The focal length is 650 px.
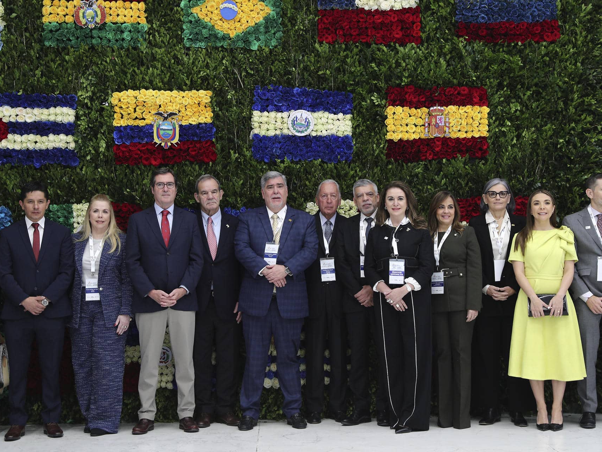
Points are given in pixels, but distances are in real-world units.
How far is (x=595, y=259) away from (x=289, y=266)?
2.20 metres

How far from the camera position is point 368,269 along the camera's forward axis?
456 cm

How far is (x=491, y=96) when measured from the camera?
18.0 feet

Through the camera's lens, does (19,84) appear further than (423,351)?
Yes

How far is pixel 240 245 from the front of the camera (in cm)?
467

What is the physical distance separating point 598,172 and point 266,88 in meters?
2.83

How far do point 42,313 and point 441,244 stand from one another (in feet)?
9.40

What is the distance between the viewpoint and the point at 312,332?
189 inches

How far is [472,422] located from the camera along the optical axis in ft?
15.6

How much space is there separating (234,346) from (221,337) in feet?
0.43

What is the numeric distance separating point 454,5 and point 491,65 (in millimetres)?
609

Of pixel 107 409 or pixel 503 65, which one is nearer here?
pixel 107 409

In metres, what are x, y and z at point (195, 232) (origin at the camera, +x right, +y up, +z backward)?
(-0.77, -0.05, -4.71)

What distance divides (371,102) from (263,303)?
2.02 m

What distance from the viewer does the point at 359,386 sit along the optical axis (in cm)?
477

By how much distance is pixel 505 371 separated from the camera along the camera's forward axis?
16.7 ft

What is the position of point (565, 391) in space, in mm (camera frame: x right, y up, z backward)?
(2075, -1295, -5108)

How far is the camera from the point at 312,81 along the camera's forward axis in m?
5.49

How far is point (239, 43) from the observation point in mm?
5453

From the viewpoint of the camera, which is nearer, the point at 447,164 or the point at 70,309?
the point at 70,309

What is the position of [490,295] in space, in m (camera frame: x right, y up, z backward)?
(1.38, -0.51, -4.72)
